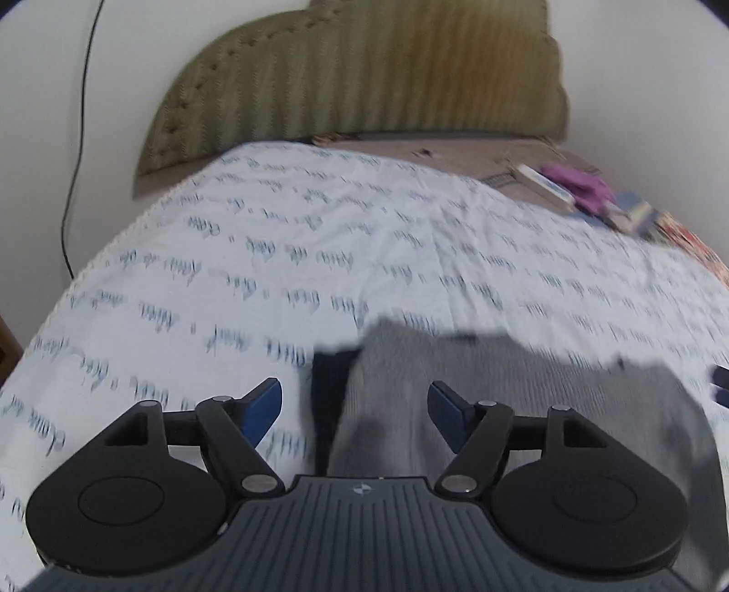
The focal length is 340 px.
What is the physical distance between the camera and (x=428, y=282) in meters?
0.329

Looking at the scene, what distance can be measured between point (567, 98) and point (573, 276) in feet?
5.601

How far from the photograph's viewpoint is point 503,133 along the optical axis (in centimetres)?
119.2

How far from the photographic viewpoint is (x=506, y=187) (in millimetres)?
713

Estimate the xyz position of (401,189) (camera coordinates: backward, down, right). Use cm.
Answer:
(-47.3, -17.0, 6.1)

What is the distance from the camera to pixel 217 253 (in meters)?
0.311

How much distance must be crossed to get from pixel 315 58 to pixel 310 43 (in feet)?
0.123

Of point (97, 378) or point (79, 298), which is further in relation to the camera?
point (79, 298)

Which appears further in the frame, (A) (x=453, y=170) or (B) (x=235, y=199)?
(A) (x=453, y=170)

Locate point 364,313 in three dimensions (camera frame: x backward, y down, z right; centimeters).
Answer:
(-28.7, 0.6, 0.4)

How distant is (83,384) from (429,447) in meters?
0.245

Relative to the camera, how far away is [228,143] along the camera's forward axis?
2.002ft

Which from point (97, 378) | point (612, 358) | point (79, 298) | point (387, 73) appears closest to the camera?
point (97, 378)

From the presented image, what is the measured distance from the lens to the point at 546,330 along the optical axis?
0.305m

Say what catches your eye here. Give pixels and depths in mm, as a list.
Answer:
- grey garment (527, 384): 248 mm
- headboard (365, 82): 705 mm
- bedspread (319, 255): 338 mm
- dark garment (328, 401): 209 mm

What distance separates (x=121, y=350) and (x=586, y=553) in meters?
0.279

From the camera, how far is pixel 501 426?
3.31 inches

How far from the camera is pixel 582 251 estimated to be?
441 millimetres
